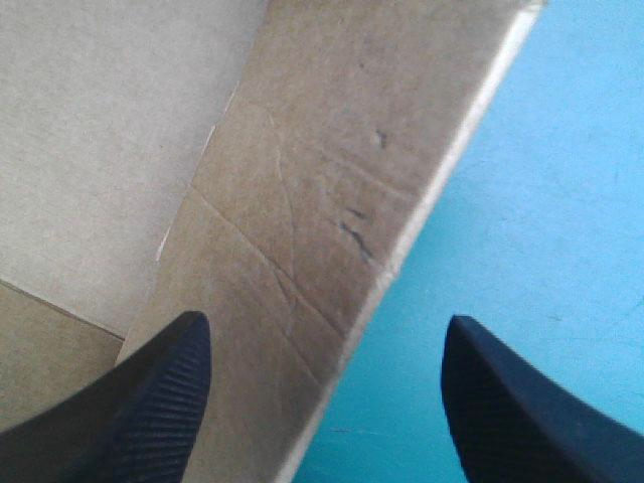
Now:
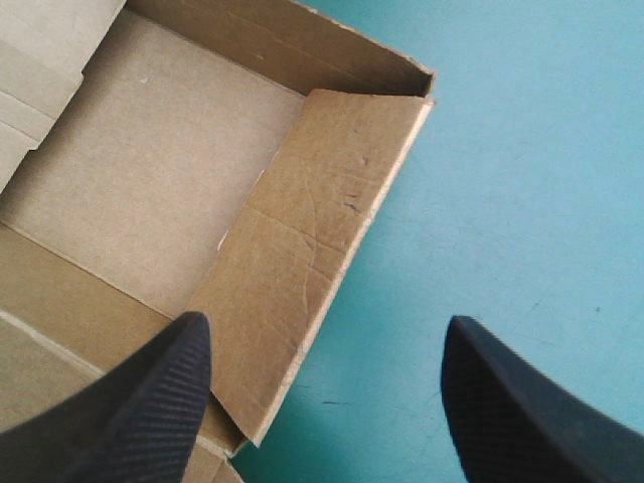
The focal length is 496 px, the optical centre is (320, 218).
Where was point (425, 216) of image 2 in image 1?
[466, 176]
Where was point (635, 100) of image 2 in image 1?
out of view
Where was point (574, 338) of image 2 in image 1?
out of view
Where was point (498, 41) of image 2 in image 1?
out of view
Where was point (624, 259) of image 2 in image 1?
out of view
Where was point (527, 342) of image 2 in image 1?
[617, 352]
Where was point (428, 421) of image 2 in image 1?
hidden
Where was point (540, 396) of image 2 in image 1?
on the gripper
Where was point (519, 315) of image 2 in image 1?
[608, 315]
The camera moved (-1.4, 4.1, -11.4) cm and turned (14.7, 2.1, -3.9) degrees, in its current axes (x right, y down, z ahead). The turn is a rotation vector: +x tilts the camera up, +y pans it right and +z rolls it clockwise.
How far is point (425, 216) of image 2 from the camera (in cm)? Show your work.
Same point in image 1: (466, 176)
Lens distortion: small
Corrected for the turn = (466, 176) rotated by (-14.7, -2.1, 3.9) degrees = (446, 313)
Disparity in y = 313 - 216 = 97 px
Pixels from centre = 313 - 218 = 95 px
Depth = (focal length · move down - pixels from centre · move ahead) / disparity = (496 · 4.1 - 95 · (-11.4)) / 97 = (2033.6 - (-1083)) / 97 = 3116.6 / 97 = 32.1 cm
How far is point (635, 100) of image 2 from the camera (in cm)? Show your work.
Same point in image 1: out of view, so can't triangulate
Estimated depth ≈ 32.2 cm
